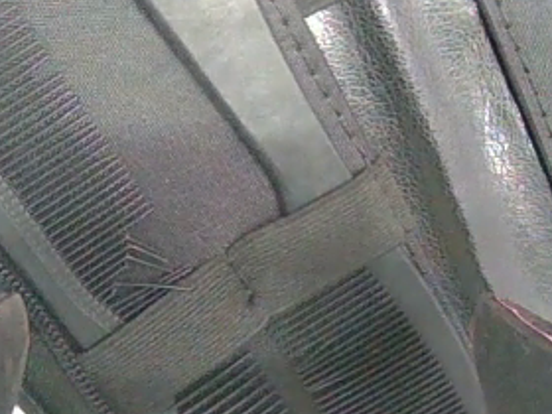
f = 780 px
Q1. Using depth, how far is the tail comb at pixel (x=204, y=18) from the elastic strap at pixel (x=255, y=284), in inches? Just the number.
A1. 2.1

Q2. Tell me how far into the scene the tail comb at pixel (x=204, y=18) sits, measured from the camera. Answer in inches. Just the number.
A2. 5.6

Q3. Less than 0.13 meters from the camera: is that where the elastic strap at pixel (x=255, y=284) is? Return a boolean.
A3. False

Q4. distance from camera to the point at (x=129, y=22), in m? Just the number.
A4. 0.142

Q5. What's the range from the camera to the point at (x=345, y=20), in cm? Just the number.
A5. 15.2

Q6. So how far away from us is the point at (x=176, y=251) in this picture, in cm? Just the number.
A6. 15.4

